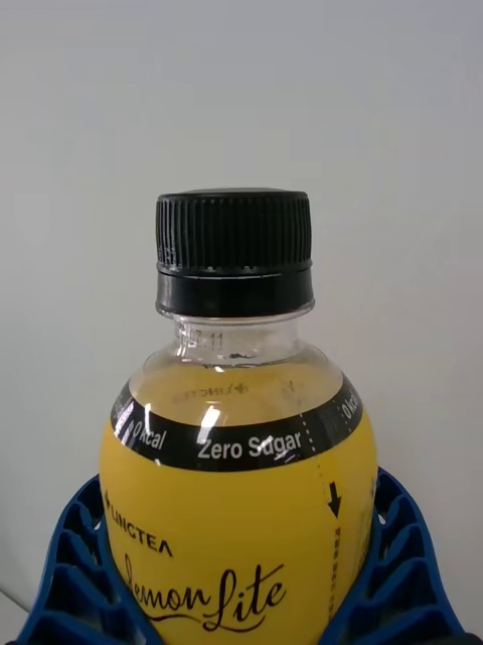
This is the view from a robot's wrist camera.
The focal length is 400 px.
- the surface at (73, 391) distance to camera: 35.9 cm.
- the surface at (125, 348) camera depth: 31.3 cm.
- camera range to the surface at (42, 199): 30.8 cm.
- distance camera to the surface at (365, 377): 20.5 cm.
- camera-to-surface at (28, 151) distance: 30.4 cm.
